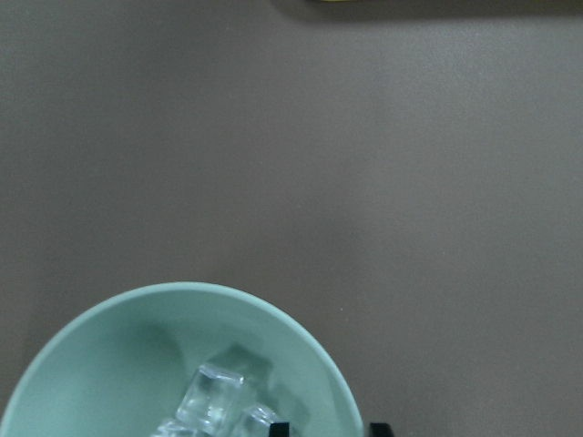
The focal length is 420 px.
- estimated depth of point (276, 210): 8 inches
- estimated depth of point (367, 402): 8 inches
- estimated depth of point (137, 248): 8 inches
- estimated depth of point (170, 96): 9 inches
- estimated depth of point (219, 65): 9 inches
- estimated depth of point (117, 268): 8 inches
